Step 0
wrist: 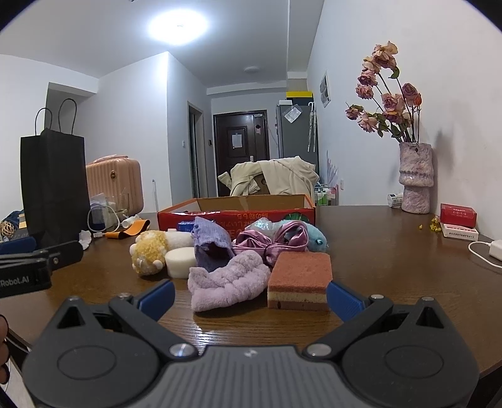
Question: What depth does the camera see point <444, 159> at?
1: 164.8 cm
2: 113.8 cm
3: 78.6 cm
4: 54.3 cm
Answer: 4

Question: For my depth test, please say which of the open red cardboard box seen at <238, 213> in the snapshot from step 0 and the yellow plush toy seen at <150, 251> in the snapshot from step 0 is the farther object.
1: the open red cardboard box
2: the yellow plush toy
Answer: 1

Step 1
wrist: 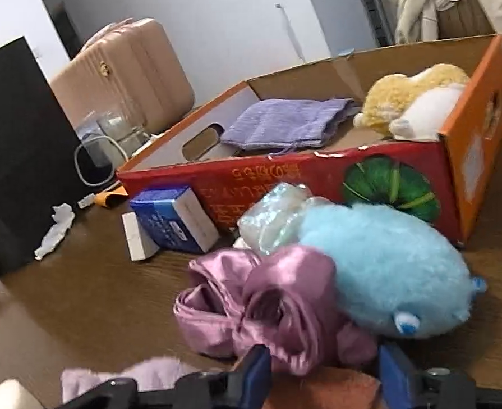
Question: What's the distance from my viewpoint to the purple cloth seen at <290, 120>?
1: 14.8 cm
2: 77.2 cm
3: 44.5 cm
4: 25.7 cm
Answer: 3

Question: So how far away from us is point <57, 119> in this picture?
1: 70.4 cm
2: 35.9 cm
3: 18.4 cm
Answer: 1

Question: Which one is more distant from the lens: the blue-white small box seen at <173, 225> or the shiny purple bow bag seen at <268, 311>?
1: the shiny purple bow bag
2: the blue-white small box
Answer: 2

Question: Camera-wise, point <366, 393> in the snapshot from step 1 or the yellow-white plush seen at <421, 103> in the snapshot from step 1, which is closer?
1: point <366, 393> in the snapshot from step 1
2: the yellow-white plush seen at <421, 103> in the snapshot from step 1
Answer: 1

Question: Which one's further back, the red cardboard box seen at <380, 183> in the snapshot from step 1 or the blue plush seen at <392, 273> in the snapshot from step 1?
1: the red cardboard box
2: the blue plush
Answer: 1

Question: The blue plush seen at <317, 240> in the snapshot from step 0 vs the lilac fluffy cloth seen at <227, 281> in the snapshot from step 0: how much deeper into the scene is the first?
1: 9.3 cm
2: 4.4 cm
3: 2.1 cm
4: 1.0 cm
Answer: 1

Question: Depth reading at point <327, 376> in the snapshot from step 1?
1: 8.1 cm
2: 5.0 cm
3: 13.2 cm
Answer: 3

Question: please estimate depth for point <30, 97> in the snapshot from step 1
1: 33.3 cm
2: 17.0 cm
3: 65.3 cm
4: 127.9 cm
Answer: 3

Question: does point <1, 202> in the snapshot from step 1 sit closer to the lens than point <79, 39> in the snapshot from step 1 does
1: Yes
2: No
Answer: 1

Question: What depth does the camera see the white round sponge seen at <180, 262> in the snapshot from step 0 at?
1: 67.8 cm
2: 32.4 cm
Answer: 2

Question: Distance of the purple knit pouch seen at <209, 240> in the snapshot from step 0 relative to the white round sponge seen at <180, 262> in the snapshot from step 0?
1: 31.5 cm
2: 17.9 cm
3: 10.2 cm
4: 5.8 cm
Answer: 4

